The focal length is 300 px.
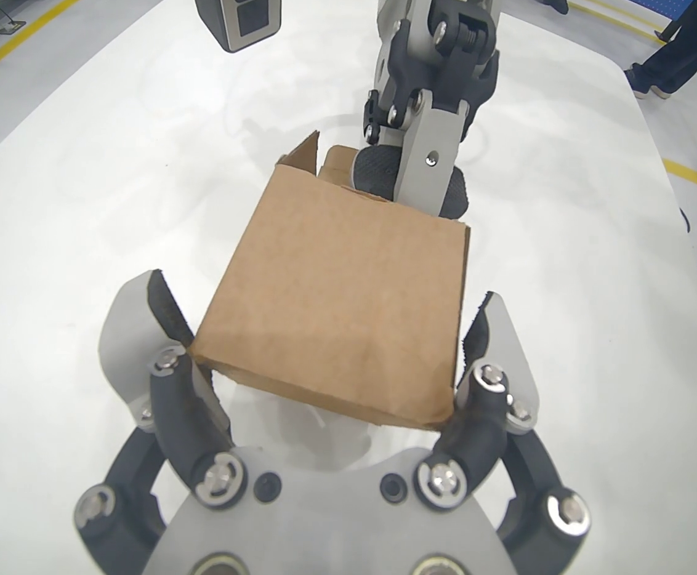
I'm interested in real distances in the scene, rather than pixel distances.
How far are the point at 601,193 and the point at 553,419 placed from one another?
22.5cm

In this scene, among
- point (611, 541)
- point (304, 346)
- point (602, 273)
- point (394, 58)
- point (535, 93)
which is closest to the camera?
point (304, 346)

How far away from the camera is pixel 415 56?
114mm

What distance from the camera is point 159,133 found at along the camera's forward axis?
0.697 ft

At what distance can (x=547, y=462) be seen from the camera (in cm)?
7.7

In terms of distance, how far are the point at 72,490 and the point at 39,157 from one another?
22.3cm

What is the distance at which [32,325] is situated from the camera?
146mm

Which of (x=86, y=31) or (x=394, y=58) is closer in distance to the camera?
(x=394, y=58)

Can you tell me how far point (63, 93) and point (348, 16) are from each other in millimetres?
302

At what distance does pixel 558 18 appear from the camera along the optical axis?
71.50 inches

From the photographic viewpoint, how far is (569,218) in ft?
0.820

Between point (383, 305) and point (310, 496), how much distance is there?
6.2 cm

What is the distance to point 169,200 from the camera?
0.191 meters

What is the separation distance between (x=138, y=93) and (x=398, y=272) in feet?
0.903

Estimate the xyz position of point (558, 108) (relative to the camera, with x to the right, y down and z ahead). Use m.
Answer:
(0.236, -0.201, 0.320)

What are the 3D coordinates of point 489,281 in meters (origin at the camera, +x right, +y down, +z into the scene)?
(0.098, -0.004, 0.209)

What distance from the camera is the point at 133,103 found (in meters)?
0.220

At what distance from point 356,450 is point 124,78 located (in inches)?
13.45

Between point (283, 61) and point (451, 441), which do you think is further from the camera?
point (283, 61)

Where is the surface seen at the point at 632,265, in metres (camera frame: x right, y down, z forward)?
(0.237, -0.018, 0.242)

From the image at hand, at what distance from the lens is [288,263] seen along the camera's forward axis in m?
0.104

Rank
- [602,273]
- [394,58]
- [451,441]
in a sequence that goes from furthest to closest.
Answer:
[602,273]
[394,58]
[451,441]

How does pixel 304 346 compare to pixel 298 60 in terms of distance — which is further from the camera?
pixel 298 60
